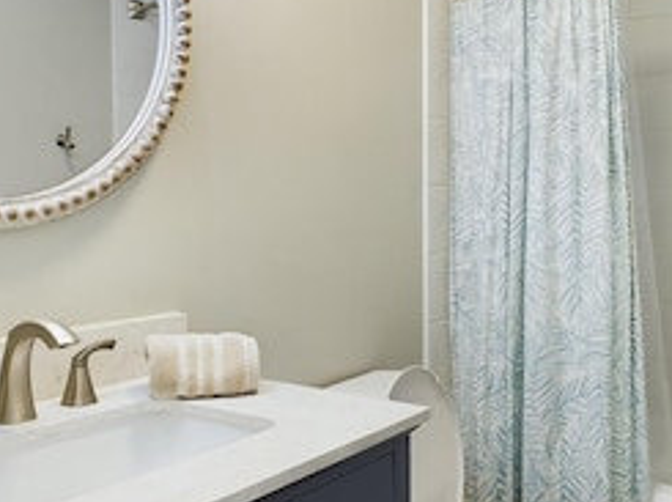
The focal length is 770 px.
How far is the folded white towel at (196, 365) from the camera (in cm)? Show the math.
Edges: (146, 367), (261, 365)
True span ≈ 18.9 cm
Span in the image = √((261 − 146)² + (367 − 365)²) = 115 px
Distance = focal length × true span ÷ span in the image = 770 × 18.9 ÷ 115 = 126.5 cm
